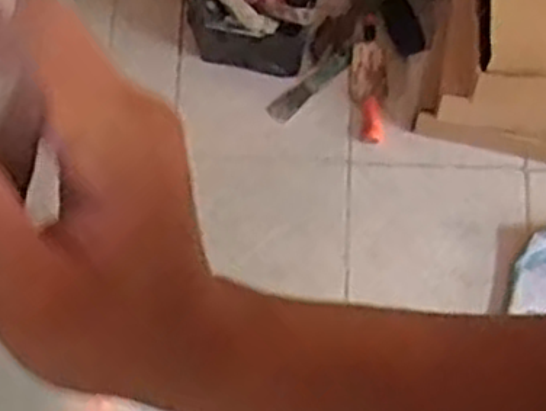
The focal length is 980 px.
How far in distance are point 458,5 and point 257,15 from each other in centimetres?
32.2

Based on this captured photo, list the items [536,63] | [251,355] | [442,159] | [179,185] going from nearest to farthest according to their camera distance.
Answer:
[179,185]
[251,355]
[536,63]
[442,159]

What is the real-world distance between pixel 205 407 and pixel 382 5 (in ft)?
5.066

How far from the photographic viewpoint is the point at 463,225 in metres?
1.710

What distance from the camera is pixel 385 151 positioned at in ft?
5.602

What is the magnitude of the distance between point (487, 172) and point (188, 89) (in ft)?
1.802

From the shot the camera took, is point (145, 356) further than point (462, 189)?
No

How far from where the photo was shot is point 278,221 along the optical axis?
1748mm

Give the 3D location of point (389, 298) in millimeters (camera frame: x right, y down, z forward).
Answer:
(207, 164, 1716)

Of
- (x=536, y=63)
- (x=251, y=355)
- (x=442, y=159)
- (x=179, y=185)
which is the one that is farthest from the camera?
(x=442, y=159)

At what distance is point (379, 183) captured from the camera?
170.9cm

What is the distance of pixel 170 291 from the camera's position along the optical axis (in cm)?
30.1

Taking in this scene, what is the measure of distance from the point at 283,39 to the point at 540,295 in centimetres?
61.6

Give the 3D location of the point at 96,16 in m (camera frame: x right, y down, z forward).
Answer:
(-0.345, -0.370, 1.952)

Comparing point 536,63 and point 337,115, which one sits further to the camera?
point 337,115

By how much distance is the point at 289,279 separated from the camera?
1764 millimetres

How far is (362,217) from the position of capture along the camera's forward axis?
5.611 ft

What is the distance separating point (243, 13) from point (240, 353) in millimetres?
1326

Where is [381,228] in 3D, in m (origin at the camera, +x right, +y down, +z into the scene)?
(0.190, 0.041, 1.708)

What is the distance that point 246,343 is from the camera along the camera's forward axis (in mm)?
333

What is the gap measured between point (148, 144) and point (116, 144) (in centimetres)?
1.0

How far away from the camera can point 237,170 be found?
174.5 cm

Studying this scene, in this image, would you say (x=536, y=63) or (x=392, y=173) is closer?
(x=536, y=63)
